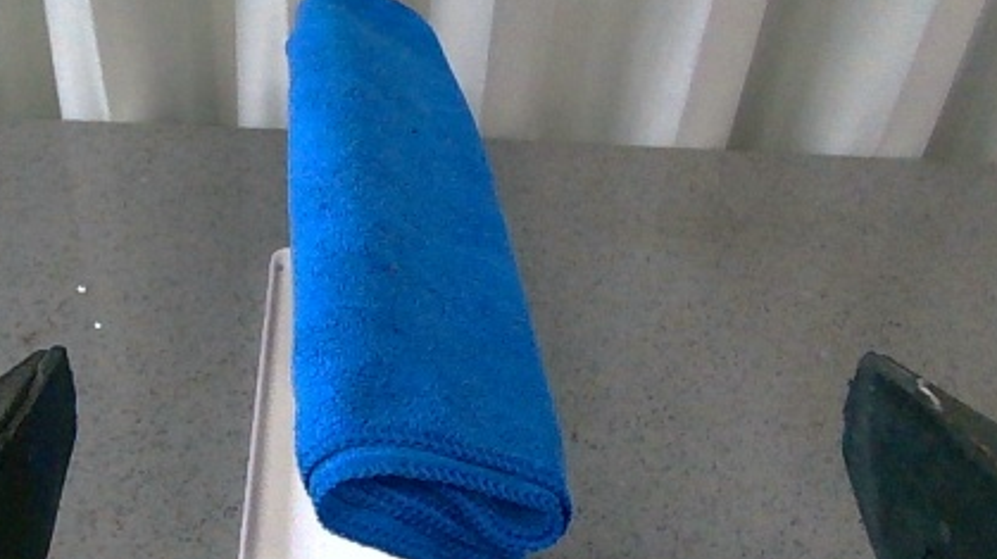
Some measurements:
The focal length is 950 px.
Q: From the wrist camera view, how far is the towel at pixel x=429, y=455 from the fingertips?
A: roughly 0.190 meters
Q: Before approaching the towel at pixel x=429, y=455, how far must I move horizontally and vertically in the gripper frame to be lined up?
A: right by 0.011 meters, then down by 0.140 meters
